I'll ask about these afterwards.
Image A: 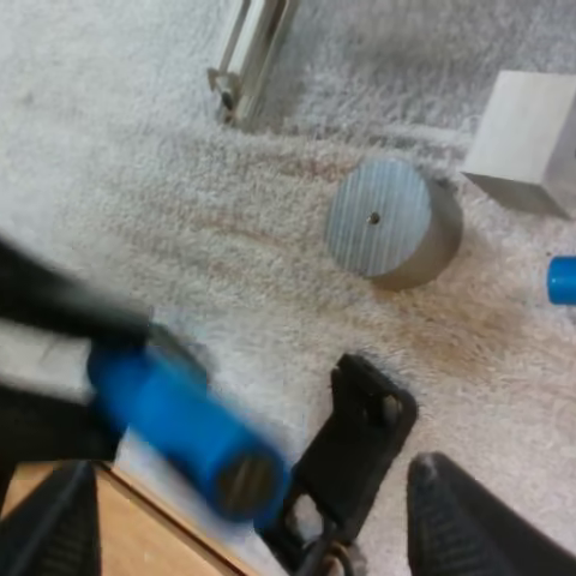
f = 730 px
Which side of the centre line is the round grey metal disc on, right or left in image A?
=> right
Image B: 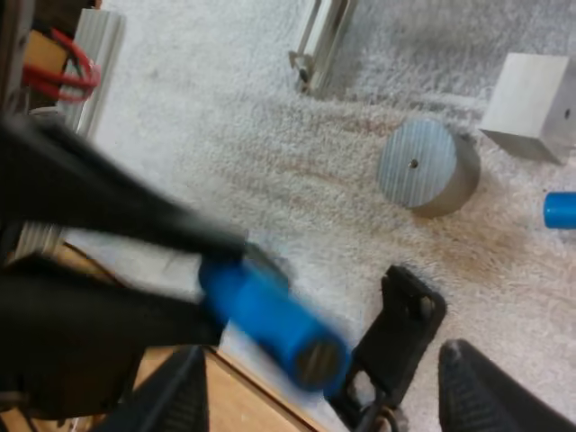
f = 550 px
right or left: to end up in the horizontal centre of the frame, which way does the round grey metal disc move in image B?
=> left
